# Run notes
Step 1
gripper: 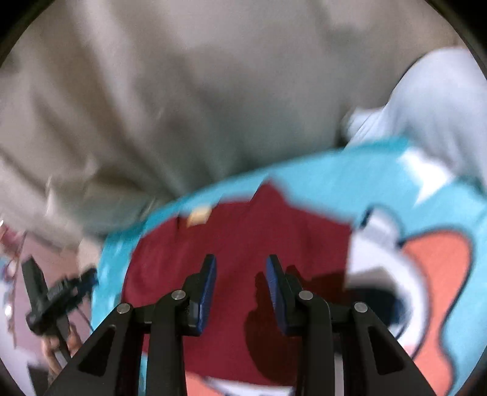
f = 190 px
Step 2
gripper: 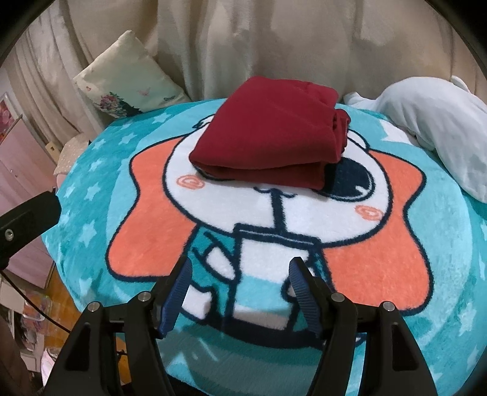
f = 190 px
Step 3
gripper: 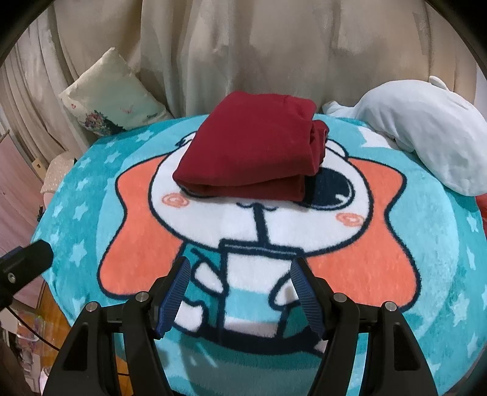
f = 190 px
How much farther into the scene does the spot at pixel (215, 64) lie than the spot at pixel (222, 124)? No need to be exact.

Behind the spot at pixel (222, 124), at a greater camera distance, sits the spot at pixel (215, 64), by 9 cm.

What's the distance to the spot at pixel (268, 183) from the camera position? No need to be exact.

The estimated depth of the spot at pixel (268, 183) from the camera is 23 cm.

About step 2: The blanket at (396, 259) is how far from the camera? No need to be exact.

The depth at the blanket at (396, 259) is 15 cm.

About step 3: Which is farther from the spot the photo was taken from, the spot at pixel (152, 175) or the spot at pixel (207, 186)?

Between the spot at pixel (152, 175) and the spot at pixel (207, 186), the greater distance from the camera belongs to the spot at pixel (152, 175).

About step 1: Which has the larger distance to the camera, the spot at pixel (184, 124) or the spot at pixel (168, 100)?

Between the spot at pixel (184, 124) and the spot at pixel (168, 100), the more distant from the lens is the spot at pixel (184, 124).

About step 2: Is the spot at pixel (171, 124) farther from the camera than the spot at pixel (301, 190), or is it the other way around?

Depth comparison of the spot at pixel (171, 124) and the spot at pixel (301, 190): the farther is the spot at pixel (171, 124).

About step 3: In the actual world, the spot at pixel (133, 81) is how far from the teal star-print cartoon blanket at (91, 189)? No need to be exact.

The direct distance between the spot at pixel (133, 81) and the teal star-print cartoon blanket at (91, 189) works out to 28 cm.

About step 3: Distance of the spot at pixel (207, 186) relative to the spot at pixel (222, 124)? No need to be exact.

The Euclidean distance from the spot at pixel (222, 124) to the spot at pixel (207, 186) measures 9 cm.

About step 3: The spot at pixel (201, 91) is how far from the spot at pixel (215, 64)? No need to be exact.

Taking depth into account, the spot at pixel (215, 64) and the spot at pixel (201, 91) are 9 cm apart.

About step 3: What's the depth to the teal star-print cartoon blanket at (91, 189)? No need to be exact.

Looking through the camera, the teal star-print cartoon blanket at (91, 189) is about 33 cm away.

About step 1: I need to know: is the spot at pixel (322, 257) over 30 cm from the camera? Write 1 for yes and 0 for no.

0

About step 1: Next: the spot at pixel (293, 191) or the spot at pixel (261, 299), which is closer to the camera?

Looking at the spot at pixel (293, 191) and the spot at pixel (261, 299), what sits nearer the lens is the spot at pixel (261, 299).

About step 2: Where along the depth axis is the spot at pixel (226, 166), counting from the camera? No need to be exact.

In camera coordinates, the spot at pixel (226, 166) has a depth of 22 cm.

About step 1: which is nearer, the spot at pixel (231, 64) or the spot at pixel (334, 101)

When the spot at pixel (231, 64) and the spot at pixel (334, 101) are compared by distance to the camera, the closer is the spot at pixel (231, 64).

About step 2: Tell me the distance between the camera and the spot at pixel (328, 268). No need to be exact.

The spot at pixel (328, 268) lies at roughly 17 cm from the camera.

